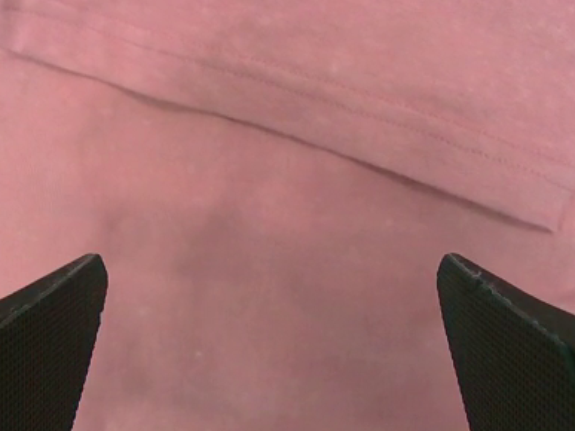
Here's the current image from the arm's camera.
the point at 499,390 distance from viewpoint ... 11 centimeters
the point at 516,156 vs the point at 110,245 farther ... The point at 110,245
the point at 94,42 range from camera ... 20 centimeters
